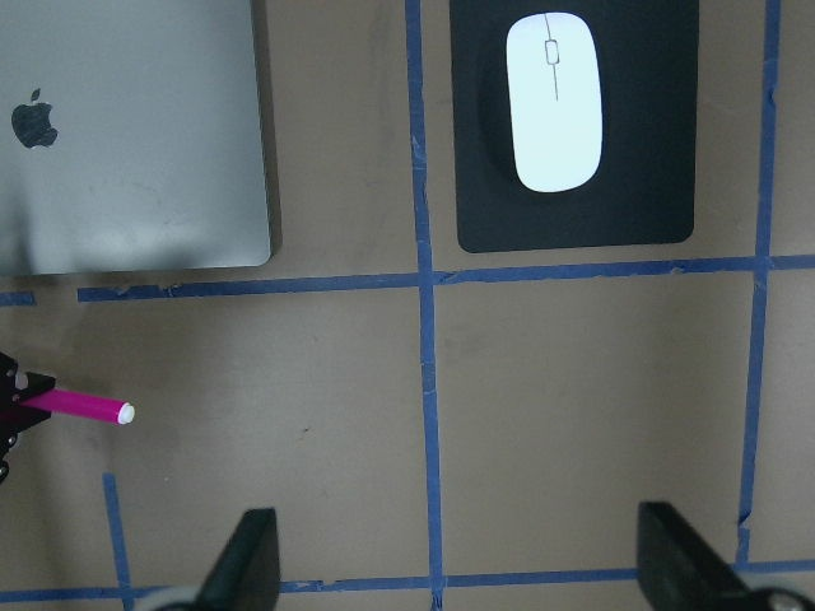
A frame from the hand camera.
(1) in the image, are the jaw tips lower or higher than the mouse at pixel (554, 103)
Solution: Lower.
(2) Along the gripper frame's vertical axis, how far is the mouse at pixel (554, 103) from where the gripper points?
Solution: Up by 16.1 cm.
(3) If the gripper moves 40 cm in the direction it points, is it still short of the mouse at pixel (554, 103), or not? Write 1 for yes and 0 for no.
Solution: 0
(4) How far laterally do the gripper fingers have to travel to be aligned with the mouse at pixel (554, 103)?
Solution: Right by 7.9 cm.
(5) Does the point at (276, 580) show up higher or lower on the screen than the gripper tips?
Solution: Lower.
